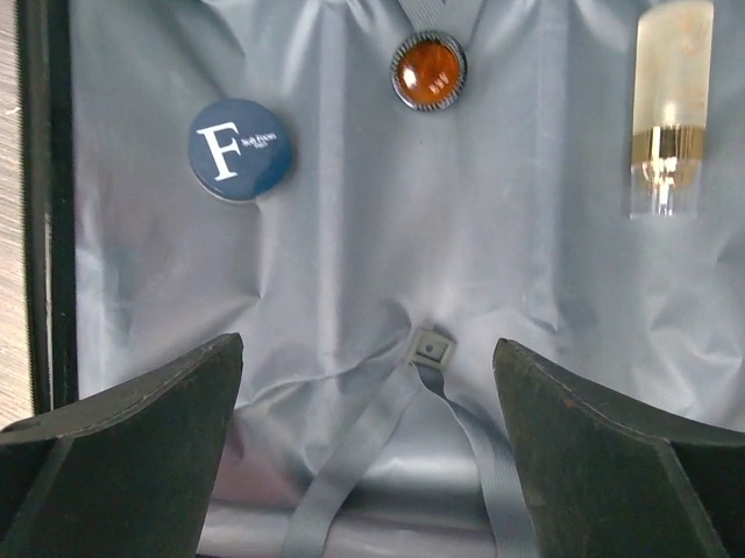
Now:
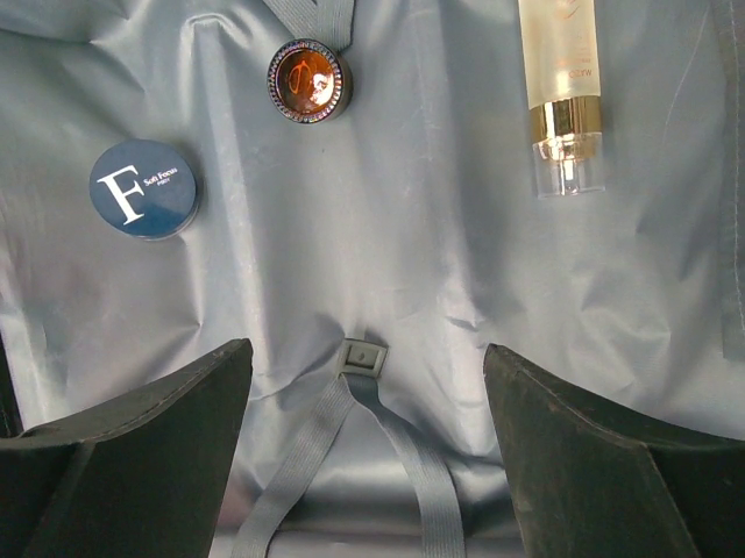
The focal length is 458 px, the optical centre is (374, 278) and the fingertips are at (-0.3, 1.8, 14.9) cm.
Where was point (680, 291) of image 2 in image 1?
out of view
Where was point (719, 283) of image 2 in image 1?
out of view
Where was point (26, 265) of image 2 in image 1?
[111, 204]
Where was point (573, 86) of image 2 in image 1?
[683, 117]
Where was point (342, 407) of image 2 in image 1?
[405, 396]
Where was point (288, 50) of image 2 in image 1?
[418, 38]
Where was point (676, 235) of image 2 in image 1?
out of view
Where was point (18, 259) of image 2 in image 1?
[105, 196]
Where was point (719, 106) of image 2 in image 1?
out of view
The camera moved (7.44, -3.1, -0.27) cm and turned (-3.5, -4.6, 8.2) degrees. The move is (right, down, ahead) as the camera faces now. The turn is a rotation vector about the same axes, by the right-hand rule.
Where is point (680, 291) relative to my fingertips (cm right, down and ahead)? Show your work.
Same point in image 1: out of view, so can't triangulate
Depth ≈ 24.0 cm
Right of the camera ≈ 16.3 cm
Down from the camera ≈ 0.7 cm
From the fingertips = (right, down, depth) - fingertips = (16.3, 0.7, 24.0) - (-0.3, 1.8, 14.9) = (16.6, -1.1, 9.1) cm
Would closing now pinch that exact spot? no
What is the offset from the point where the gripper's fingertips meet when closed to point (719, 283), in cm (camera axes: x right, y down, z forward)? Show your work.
Same point in image 1: out of view, so can't triangulate
Depth ≈ 22.2 cm
Right of the camera ≈ 17.0 cm
Down from the camera ≈ 0.2 cm
From the fingertips = (right, down, depth) - fingertips = (17.0, 0.2, 22.2) - (-0.3, 1.8, 14.9) = (17.3, -1.6, 7.3) cm
Would closing now pinch that exact spot? no
